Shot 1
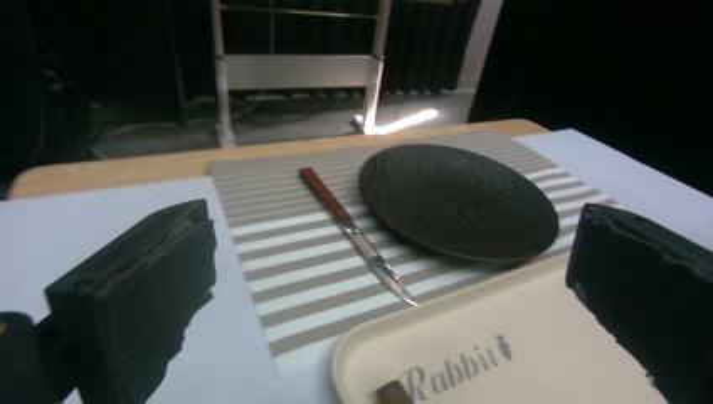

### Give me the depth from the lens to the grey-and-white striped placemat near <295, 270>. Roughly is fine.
around 12in

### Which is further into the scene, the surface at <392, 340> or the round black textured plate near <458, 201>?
the round black textured plate near <458, 201>

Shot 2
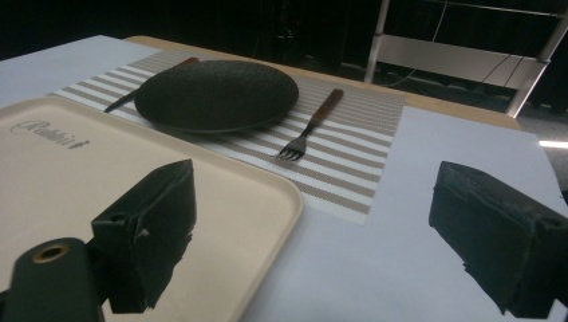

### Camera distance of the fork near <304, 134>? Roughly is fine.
around 13in

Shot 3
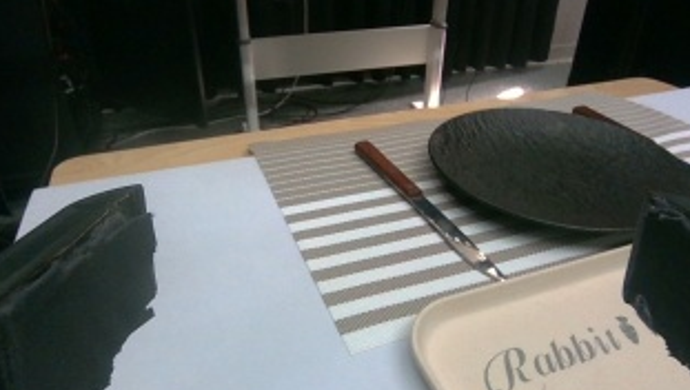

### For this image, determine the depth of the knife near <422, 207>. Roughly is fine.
around 15in

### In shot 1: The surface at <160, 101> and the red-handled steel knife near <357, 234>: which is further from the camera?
the surface at <160, 101>

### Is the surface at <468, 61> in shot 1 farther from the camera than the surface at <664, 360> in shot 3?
yes

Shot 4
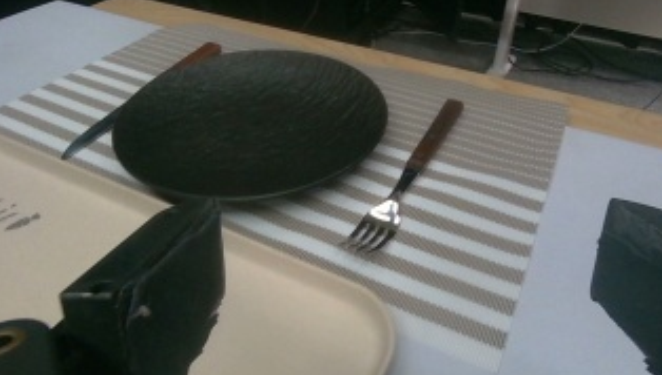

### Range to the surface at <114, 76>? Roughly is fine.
around 18in

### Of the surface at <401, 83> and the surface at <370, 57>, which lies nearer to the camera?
the surface at <401, 83>

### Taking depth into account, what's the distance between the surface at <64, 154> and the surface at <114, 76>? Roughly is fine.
around 5in

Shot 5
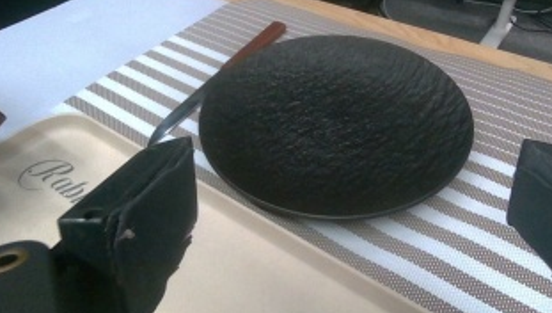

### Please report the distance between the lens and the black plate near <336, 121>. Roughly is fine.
around 12in

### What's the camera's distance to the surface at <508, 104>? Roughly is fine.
around 13in

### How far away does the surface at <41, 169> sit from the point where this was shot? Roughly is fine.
around 12in

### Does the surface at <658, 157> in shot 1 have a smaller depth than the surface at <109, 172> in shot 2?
no

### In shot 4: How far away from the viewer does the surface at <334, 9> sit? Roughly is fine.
around 64in

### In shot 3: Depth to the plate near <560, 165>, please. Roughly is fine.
around 17in

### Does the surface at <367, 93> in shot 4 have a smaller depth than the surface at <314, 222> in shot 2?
no

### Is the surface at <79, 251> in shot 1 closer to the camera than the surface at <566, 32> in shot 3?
yes

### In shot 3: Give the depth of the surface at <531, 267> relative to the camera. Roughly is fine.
around 13in

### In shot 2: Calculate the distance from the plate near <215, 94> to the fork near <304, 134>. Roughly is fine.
around 6in

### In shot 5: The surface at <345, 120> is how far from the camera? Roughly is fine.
around 12in

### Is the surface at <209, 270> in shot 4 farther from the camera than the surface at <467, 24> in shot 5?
no

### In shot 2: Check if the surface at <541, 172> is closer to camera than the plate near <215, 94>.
yes

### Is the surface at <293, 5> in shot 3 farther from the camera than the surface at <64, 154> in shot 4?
yes

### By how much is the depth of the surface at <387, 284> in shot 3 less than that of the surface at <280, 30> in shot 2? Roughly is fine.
59in

